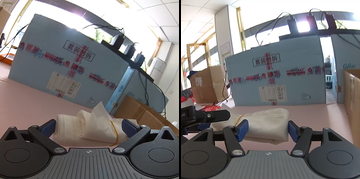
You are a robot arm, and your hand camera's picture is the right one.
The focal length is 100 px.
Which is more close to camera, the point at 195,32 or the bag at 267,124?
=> Closer: the bag at 267,124
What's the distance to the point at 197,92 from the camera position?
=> Around 77.6 cm.
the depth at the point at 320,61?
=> It's roughly 35.4 cm from the lens.
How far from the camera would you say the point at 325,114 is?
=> The camera is 31.0 cm from the point at 325,114.
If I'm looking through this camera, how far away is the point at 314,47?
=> Its depth is about 34.7 cm.
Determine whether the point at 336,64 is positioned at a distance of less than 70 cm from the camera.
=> yes
